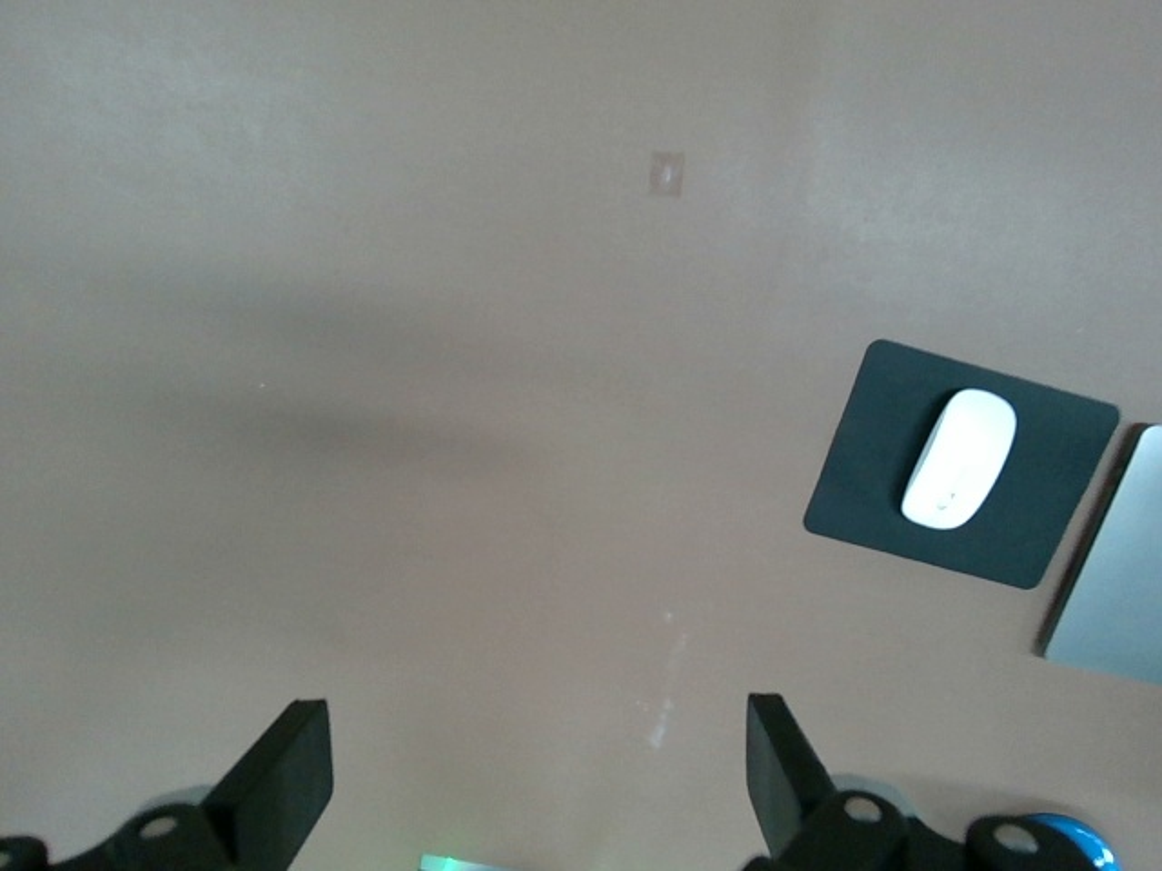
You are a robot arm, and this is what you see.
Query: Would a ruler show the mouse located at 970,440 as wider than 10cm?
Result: No.
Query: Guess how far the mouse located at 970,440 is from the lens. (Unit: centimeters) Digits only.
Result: 51.7
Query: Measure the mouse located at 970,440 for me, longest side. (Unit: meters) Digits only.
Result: 0.112
